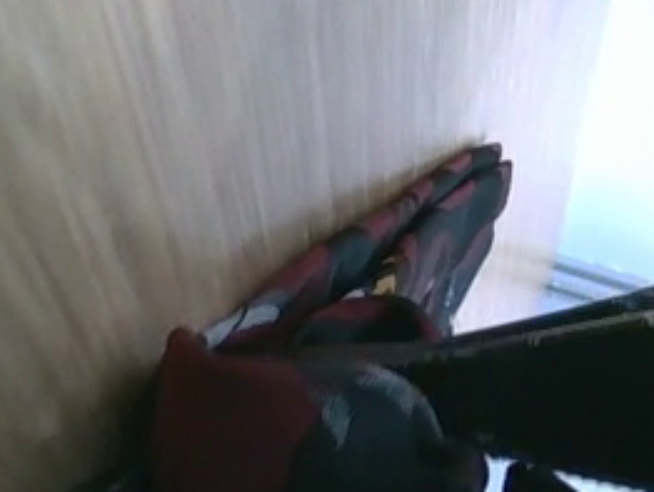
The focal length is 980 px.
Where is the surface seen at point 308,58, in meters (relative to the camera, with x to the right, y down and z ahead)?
(-0.003, -0.031, 0.170)

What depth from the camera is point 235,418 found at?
0.122 meters

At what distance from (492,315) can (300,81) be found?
1.290 ft

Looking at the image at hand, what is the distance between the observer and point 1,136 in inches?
3.84

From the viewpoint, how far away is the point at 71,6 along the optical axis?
103 millimetres

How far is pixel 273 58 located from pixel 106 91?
47 millimetres

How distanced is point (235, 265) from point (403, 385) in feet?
0.163

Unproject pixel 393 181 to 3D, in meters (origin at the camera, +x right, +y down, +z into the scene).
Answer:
(0.016, -0.016, 0.246)

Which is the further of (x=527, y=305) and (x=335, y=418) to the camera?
(x=527, y=305)

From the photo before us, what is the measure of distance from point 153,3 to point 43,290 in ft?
0.118

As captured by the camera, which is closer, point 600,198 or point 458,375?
point 458,375

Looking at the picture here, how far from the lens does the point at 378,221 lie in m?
0.224

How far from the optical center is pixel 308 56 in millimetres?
169

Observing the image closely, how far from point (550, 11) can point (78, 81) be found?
0.324m

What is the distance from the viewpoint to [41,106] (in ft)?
0.336

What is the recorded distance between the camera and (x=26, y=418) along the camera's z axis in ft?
0.379

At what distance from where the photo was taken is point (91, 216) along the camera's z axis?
0.386 ft

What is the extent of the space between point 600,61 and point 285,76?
0.540m

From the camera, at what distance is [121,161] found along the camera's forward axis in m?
0.120

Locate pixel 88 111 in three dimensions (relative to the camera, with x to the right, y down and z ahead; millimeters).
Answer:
(-27, -15, 111)

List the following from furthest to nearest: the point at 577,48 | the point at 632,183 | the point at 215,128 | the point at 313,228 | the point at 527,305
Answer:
the point at 632,183
the point at 527,305
the point at 577,48
the point at 313,228
the point at 215,128

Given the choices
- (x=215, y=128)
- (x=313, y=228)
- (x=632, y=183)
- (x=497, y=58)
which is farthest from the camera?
(x=632, y=183)

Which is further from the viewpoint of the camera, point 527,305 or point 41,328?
point 527,305
